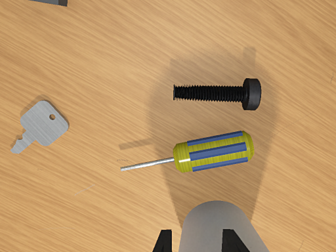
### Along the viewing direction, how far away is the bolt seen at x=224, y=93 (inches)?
approximately 6.5in

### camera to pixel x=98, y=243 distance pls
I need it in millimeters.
approximately 217mm

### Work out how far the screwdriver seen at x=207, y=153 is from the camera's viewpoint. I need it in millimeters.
approximately 169mm

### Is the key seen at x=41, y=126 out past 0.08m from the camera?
yes

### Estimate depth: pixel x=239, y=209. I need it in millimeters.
approximately 199mm

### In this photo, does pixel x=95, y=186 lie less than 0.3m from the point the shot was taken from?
yes

